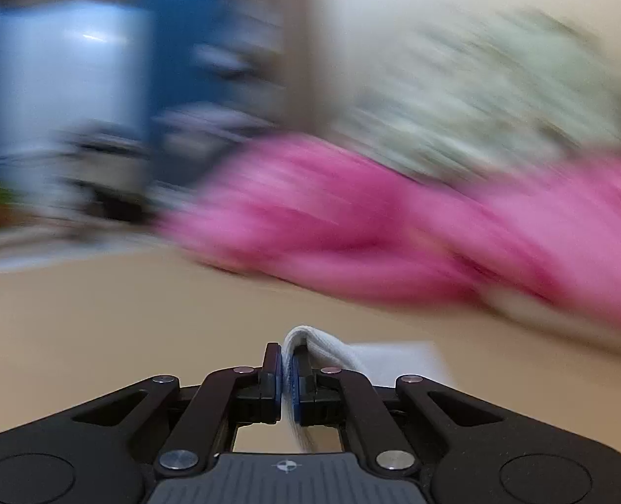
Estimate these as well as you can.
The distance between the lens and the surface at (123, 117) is 227.1 centimetres.
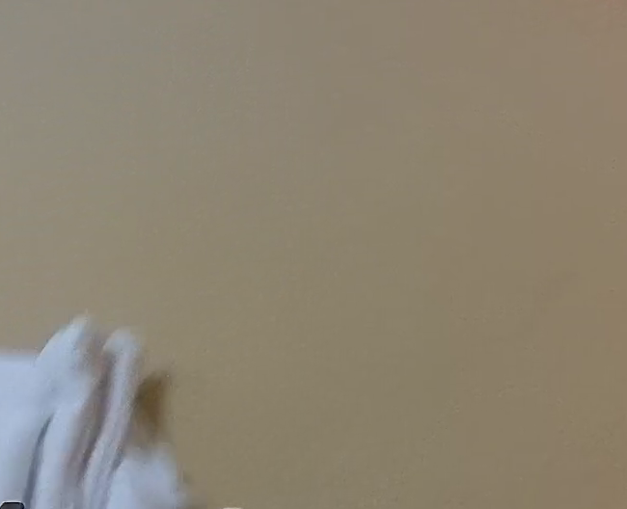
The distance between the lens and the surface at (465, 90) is 38.3 centimetres.
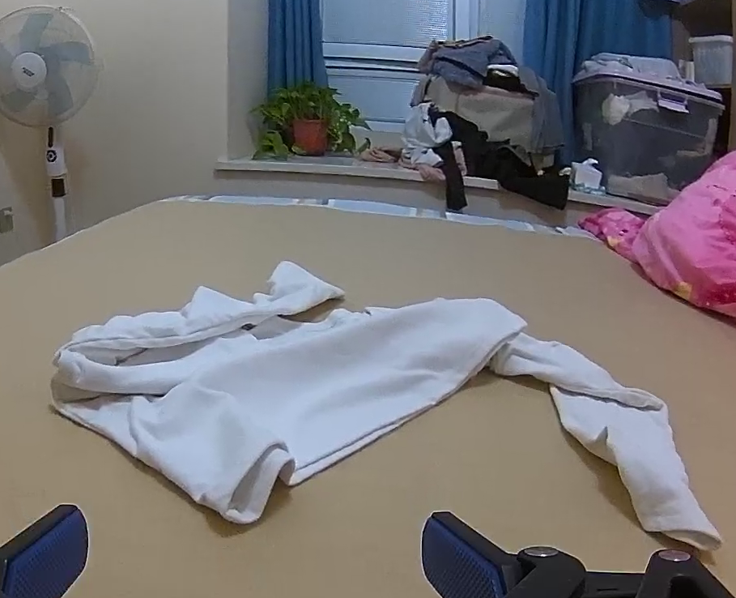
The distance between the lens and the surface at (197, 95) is 223.3 centimetres.
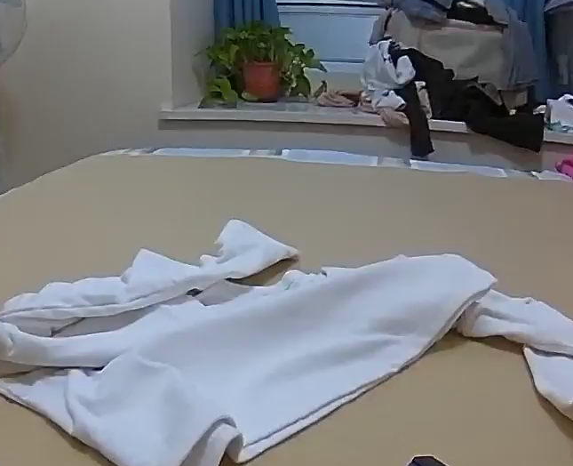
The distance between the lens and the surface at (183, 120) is 235.1 centimetres.
